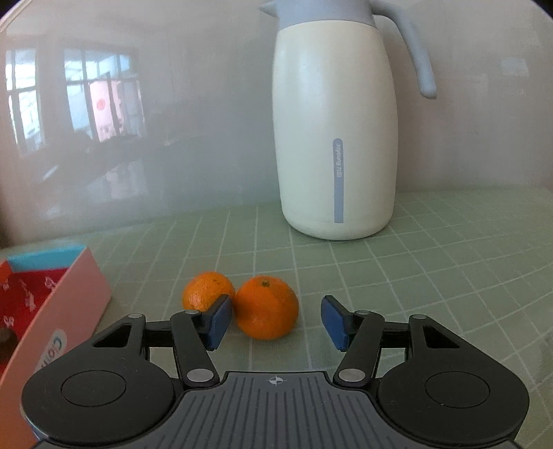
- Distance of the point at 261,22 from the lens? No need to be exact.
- ~0.25 meters
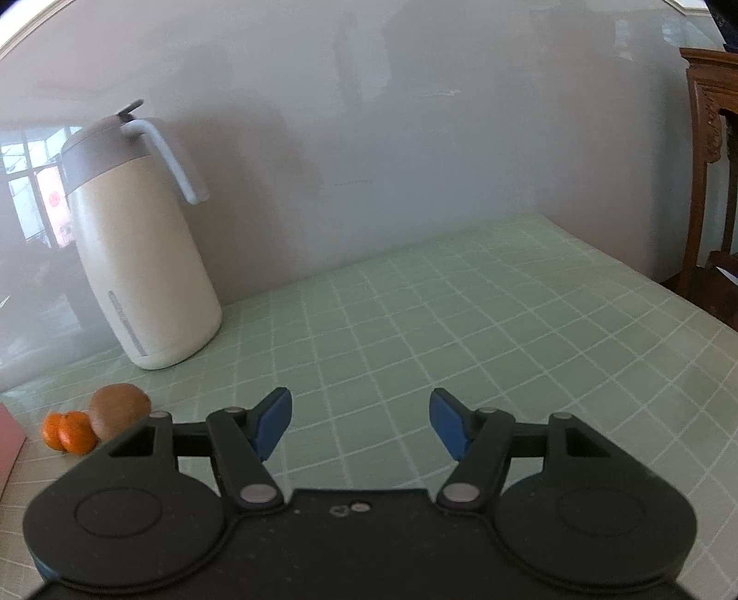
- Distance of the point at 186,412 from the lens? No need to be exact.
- ~0.26 meters
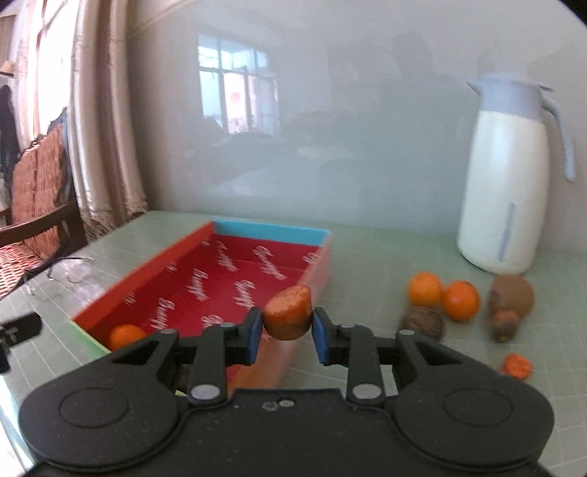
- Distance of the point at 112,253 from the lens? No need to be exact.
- ~0.43 meters
